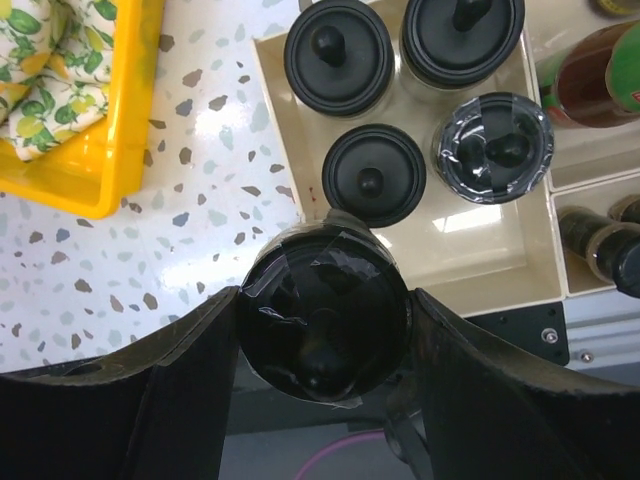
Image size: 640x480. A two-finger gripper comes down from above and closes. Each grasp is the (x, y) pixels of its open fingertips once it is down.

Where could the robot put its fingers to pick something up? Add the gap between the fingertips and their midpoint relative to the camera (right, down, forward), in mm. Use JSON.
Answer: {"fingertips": [[466, 147], [534, 153]], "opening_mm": 35, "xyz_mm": [91, -50, 206]}

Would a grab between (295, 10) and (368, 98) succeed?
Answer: Yes

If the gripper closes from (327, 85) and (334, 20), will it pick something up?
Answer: Yes

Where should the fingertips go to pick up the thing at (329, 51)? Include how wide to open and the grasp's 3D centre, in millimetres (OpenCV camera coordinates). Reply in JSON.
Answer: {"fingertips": [[332, 18], [335, 87]], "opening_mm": 34, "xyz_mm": [3, -101, 206]}

